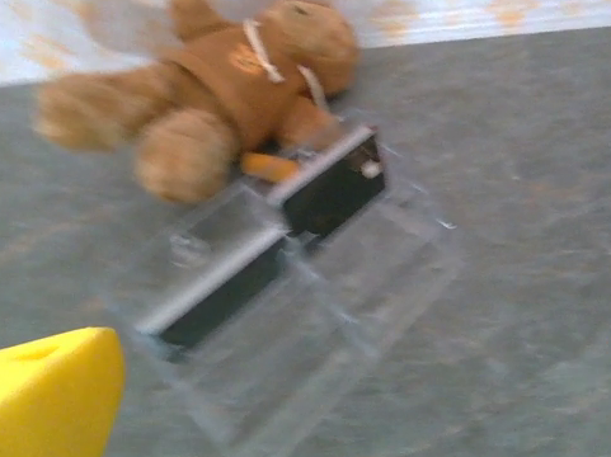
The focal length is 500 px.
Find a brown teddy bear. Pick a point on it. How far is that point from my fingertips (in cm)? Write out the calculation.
Where the fingertips would meet: pixel (371, 353), depth ≈ 9.3 cm
Brown teddy bear: pixel (212, 102), depth ≈ 41.6 cm
Ahead = object depth − fingertip depth = 41.6 − 9.3 = 32.3 cm
Right of the fingertips ≈ -13.2 cm
Down from the fingertips ≈ -9.0 cm
Total distance = √(ahead² + right² + down²) = √(32.3² + (-13.2)² + (-9.0)²) = 36.0 cm
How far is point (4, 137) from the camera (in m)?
0.524
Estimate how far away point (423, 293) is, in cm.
35.0
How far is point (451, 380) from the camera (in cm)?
30.4
